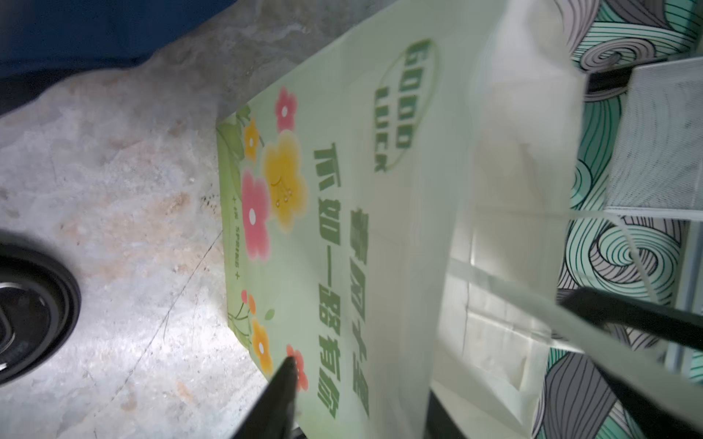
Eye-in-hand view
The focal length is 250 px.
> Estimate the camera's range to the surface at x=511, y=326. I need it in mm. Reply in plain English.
The camera is 166mm from the surface at x=511, y=326.
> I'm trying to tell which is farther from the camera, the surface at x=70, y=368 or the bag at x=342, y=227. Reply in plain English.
Looks like the surface at x=70, y=368.
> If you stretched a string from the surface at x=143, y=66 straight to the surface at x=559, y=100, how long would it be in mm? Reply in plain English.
Around 299mm, point to point.
